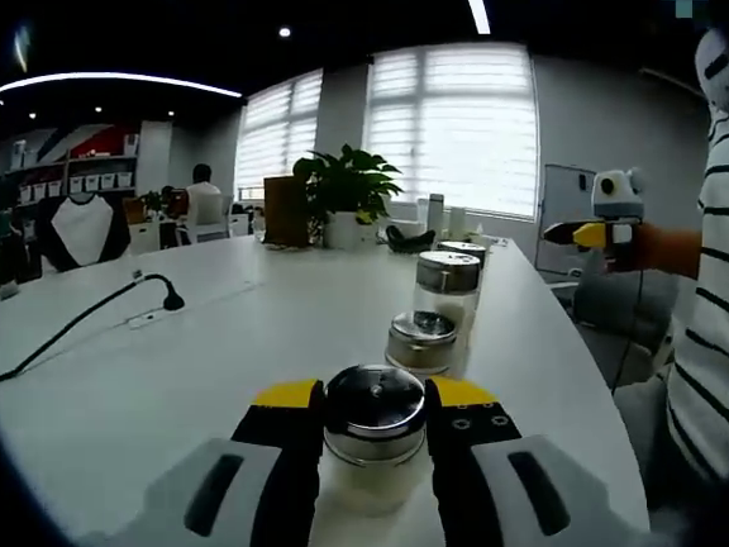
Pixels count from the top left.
Depth-wise, of pixel x=418, y=245 and pixel x=276, y=109, the nearer is pixel x=418, y=245.
Depth-wise, of pixel x=176, y=160 and pixel x=305, y=267, the nearer is pixel x=305, y=267.
Depth-wise, of pixel x=496, y=323 and pixel x=430, y=100, the nearer is pixel x=496, y=323.
The camera is separated from pixel x=308, y=212 by 874 mm.
As the crow flies, pixel x=418, y=245 to pixel x=496, y=323 is 511 mm.
Between pixel x=430, y=100 and pixel x=308, y=212, the distance is 2043 mm.
